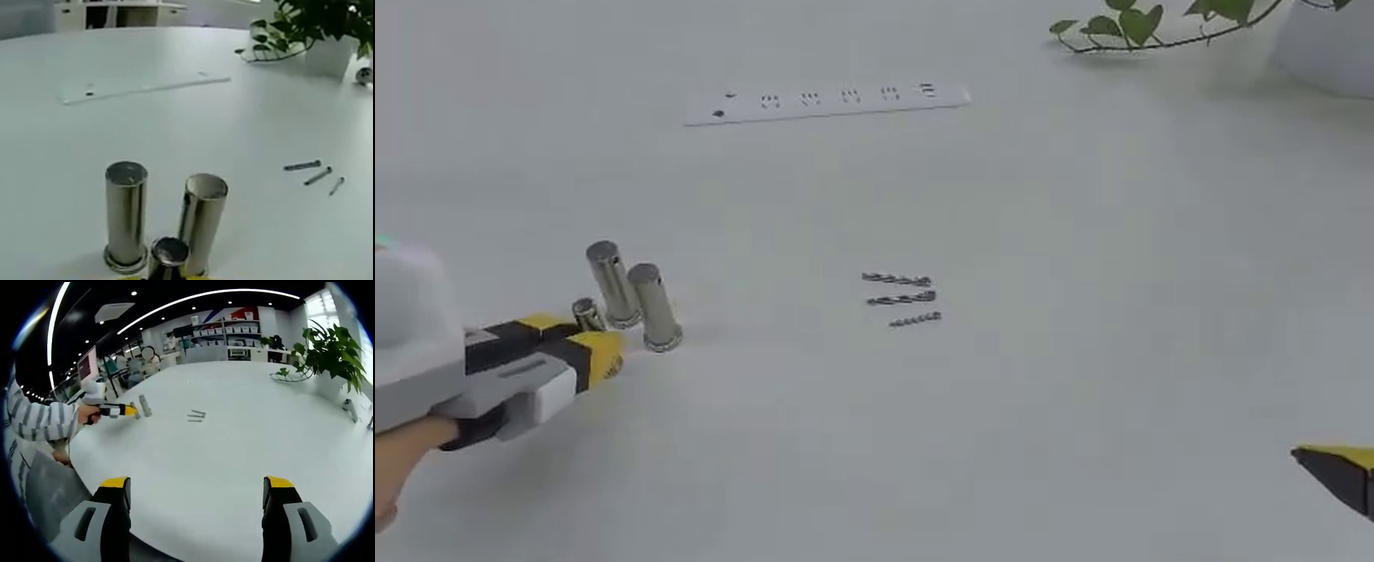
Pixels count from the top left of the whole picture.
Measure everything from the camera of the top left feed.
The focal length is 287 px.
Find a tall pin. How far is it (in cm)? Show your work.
Pixel: (123, 215)
Edges: (107, 217), (145, 217)
Span in the image = 145 - 107 = 38 px
Real span: about 1.9 cm
Distance = focal length * real span / span in the image = 287 * 1.9 / 38 = 14.3 cm
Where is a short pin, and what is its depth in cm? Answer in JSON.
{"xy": [168, 276], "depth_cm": 9.8}
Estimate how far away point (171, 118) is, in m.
0.332
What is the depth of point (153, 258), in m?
0.097
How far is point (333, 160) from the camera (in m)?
0.284
